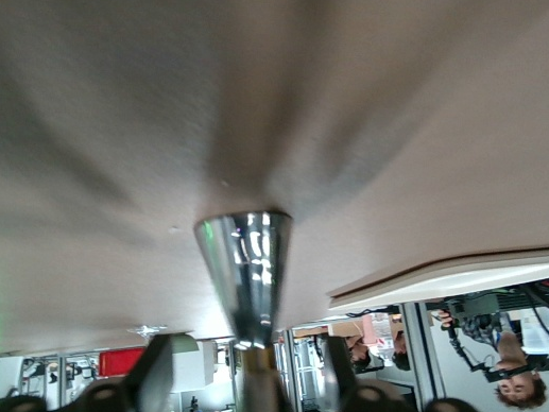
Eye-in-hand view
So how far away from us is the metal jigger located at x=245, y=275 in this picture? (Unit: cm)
15.0 cm.
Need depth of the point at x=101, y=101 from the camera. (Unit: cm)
7.8 cm.
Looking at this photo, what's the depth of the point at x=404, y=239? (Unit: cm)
24.1 cm.
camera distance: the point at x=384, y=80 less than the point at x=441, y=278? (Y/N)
Y.
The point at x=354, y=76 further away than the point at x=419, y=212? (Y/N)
N.
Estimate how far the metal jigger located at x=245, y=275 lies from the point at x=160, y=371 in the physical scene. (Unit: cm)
4.4 cm.
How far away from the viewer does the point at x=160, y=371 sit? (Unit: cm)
14.2 cm.
